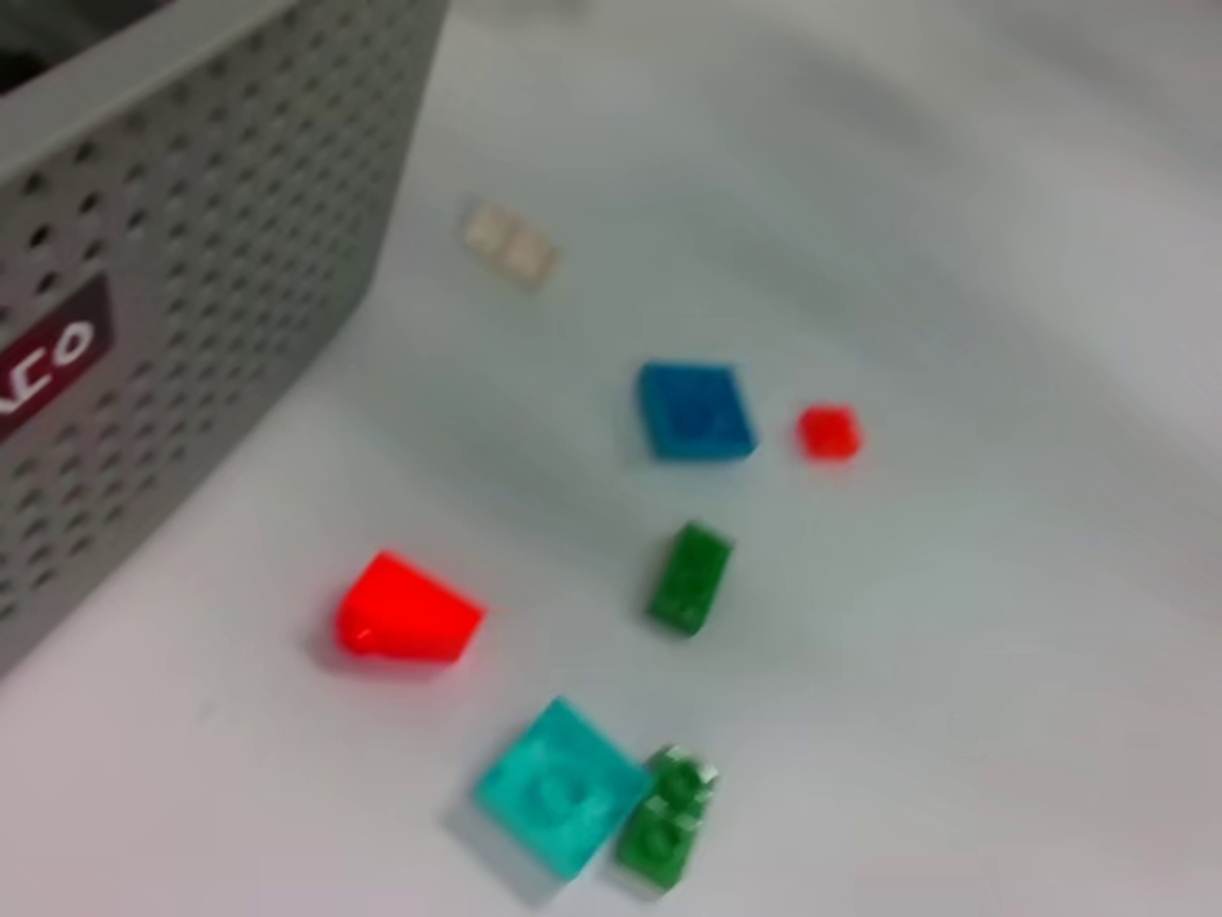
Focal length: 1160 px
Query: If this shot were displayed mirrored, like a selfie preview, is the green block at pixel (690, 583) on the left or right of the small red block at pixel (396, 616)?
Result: left
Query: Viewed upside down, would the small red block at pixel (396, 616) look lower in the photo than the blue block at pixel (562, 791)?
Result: yes
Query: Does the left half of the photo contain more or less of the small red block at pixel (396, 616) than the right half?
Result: more
